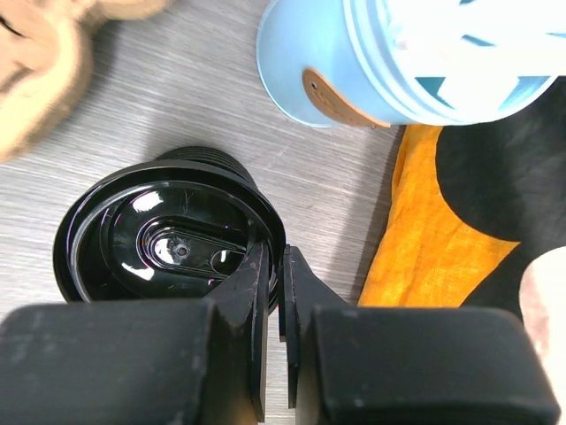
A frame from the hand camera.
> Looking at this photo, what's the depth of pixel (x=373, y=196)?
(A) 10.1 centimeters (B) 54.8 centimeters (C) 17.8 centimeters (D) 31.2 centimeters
(D)
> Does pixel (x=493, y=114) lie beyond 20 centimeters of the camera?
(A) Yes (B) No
(B)
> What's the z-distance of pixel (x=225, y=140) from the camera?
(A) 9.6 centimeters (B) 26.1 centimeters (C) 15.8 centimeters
(B)
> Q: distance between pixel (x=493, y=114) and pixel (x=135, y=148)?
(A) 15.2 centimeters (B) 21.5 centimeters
(B)
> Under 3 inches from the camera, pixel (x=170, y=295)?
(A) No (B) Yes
(A)
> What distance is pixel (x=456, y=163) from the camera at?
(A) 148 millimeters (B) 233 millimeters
(B)
